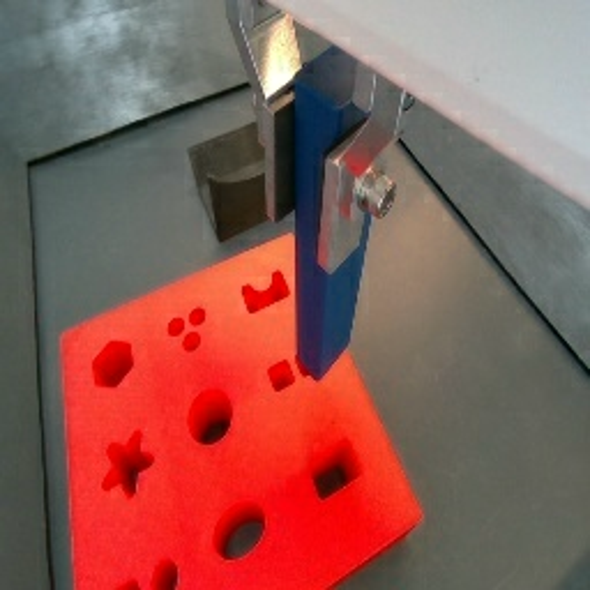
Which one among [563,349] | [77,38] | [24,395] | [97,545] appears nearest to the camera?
[97,545]

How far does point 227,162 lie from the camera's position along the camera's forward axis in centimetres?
48.4

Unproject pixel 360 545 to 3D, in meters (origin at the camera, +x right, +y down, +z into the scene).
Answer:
(0.050, 0.128, 0.246)

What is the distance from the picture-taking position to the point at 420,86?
0.073 meters

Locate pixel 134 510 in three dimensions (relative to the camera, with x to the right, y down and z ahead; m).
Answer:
(-0.110, 0.115, 0.256)

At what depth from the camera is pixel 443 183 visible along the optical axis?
47.0cm

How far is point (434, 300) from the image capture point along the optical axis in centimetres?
39.9

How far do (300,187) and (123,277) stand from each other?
0.339 meters

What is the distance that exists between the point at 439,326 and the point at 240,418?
22.6 centimetres

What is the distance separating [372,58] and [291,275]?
0.275m

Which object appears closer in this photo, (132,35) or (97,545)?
(97,545)

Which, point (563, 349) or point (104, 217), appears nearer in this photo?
point (563, 349)

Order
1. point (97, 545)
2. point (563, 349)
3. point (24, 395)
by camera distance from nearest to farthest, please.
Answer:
point (97, 545), point (24, 395), point (563, 349)

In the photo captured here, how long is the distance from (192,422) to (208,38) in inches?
18.63

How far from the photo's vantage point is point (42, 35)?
0.496 m

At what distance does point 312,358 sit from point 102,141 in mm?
479

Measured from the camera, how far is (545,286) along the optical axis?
0.385 meters

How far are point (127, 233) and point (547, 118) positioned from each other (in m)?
0.460

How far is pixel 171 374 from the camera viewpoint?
30.5 centimetres

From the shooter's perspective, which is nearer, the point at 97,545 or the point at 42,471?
the point at 97,545

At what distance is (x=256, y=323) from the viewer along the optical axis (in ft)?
1.072

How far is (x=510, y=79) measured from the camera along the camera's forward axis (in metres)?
0.063

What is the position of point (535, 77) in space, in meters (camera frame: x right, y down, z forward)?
(0.042, -0.028, 0.060)
